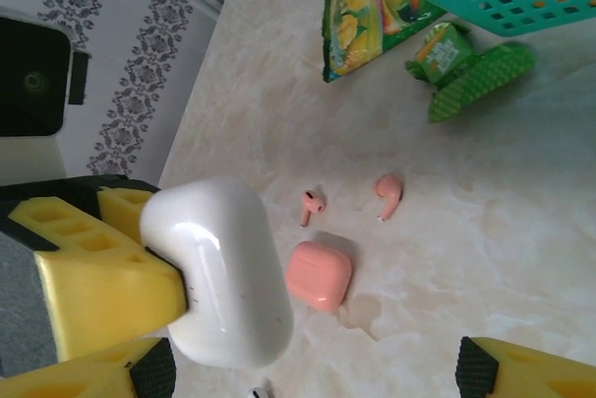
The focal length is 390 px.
Question: Relative to the pink earbud at (x=387, y=187), is a leftward gripper move in the camera view a move toward or away from it?
Answer: away from

Question: To look directly at the white charging case at (x=207, y=227), should a person sharing the camera's viewpoint turn left or right?
Answer: left

